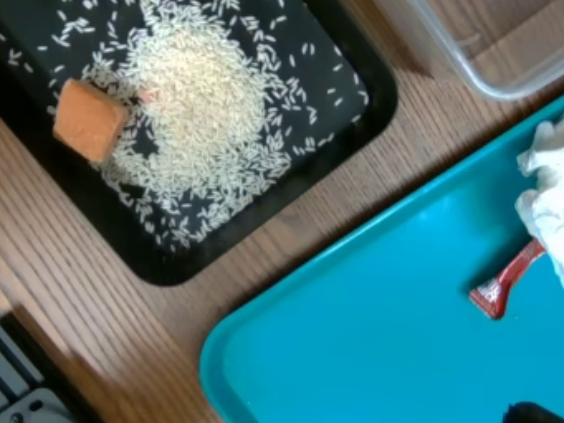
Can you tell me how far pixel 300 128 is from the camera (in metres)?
0.338

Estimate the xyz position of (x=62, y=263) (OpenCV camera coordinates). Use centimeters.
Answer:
(-15.1, 3.6, 35.9)

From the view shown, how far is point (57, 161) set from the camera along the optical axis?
1.096 feet

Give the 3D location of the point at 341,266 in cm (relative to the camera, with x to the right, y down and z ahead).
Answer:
(3.8, 3.7, 35.5)

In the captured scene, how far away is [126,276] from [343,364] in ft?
0.526

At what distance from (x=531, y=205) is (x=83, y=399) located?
1.055ft

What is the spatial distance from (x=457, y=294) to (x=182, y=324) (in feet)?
0.609

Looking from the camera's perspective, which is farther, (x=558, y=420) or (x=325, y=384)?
(x=325, y=384)

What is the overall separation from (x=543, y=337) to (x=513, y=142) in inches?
5.26

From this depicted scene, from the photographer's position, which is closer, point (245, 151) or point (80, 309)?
point (245, 151)

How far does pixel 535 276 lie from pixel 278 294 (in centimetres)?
16.6

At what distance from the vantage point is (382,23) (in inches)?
12.97

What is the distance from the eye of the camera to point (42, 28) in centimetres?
32.5

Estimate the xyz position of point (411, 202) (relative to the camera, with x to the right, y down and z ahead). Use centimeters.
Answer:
(7.8, -0.5, 33.7)

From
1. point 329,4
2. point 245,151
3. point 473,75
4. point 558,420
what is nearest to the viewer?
point 558,420

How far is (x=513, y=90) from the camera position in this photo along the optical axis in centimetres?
24.1

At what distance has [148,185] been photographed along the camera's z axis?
345 mm

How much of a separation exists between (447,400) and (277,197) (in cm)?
18.6

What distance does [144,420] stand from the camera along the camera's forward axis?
0.382 m

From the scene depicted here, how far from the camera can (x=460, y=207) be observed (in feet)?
1.142

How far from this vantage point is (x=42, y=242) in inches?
14.00

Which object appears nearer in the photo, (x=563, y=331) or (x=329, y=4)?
(x=329, y=4)

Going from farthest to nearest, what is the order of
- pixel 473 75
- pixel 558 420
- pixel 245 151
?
pixel 245 151 > pixel 473 75 > pixel 558 420
